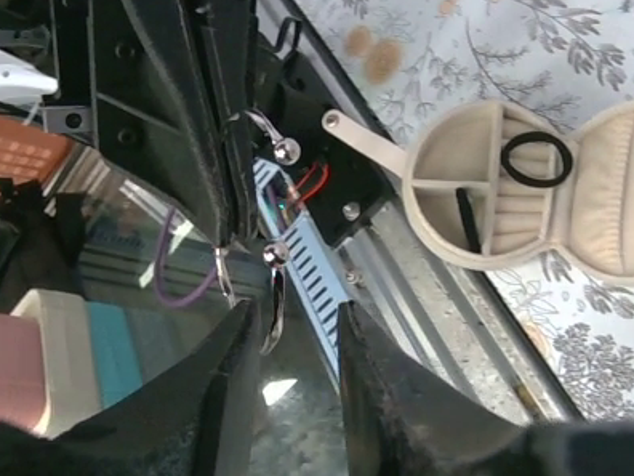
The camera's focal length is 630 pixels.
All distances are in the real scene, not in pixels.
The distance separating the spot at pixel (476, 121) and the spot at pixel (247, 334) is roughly 11.7 inches.
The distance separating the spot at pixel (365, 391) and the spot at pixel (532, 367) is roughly 12.5 inches.
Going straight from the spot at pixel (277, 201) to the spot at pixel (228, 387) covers 18.7 inches.
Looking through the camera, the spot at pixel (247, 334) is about 4.6 inches away.
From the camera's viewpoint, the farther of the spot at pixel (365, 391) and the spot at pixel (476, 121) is the spot at pixel (476, 121).
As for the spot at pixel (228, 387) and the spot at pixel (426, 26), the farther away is the spot at pixel (426, 26).
